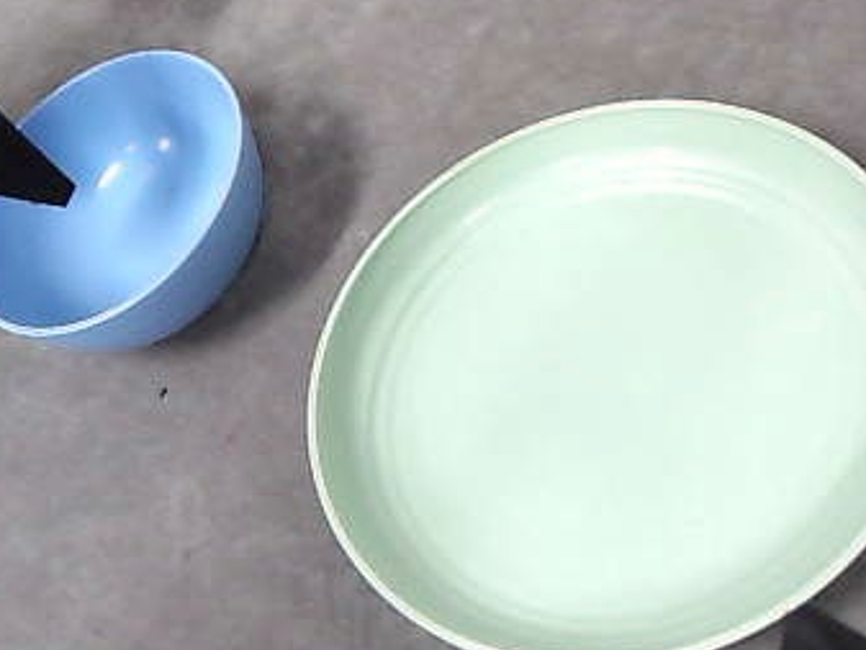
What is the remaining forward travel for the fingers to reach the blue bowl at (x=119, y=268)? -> 38.5 cm
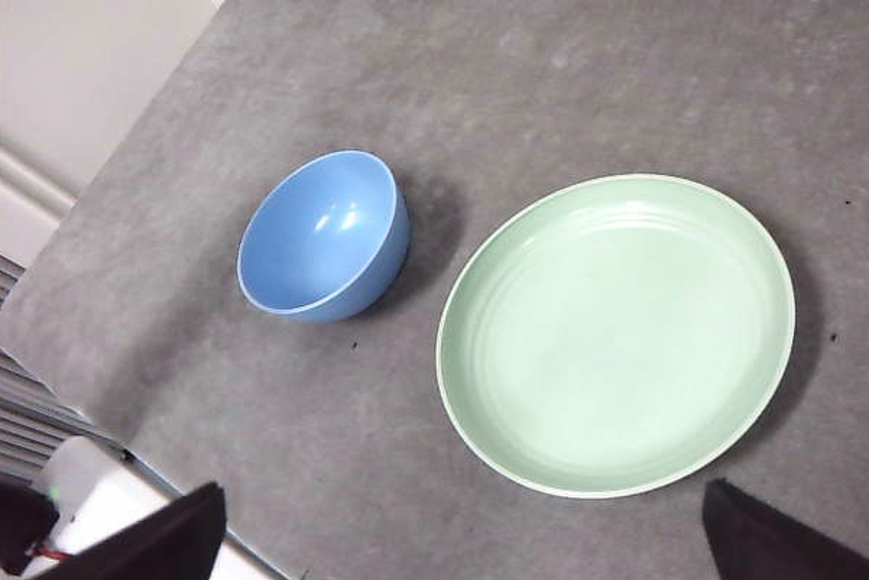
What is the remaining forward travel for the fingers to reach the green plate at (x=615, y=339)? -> 25.1 cm
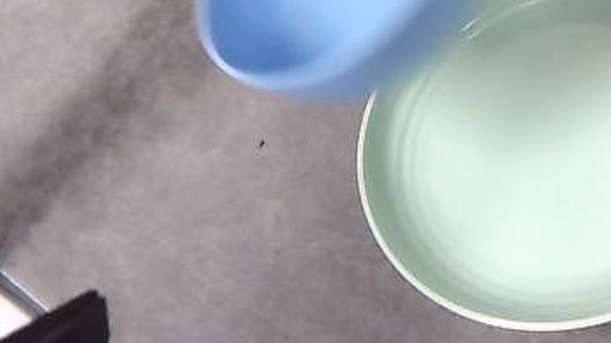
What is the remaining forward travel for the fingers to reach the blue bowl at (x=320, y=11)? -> 29.3 cm
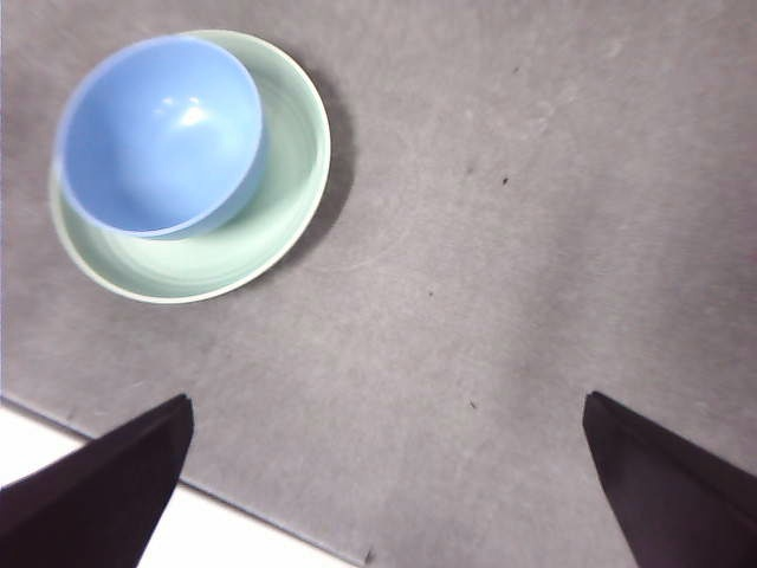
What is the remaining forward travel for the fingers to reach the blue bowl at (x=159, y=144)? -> 28.8 cm
